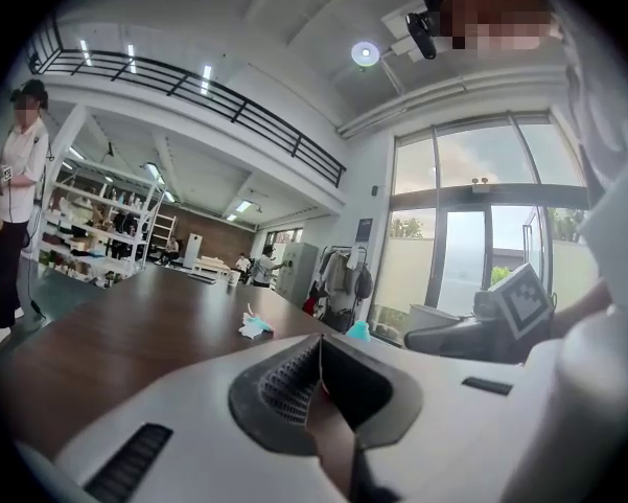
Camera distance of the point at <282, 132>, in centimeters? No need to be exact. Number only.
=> 268
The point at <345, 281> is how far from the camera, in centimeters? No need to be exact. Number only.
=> 261
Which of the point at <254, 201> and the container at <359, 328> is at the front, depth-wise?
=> container at <359, 328>
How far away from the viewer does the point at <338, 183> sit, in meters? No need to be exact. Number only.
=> 3.58
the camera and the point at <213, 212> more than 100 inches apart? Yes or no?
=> Yes.
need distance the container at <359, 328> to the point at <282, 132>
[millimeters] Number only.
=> 3554
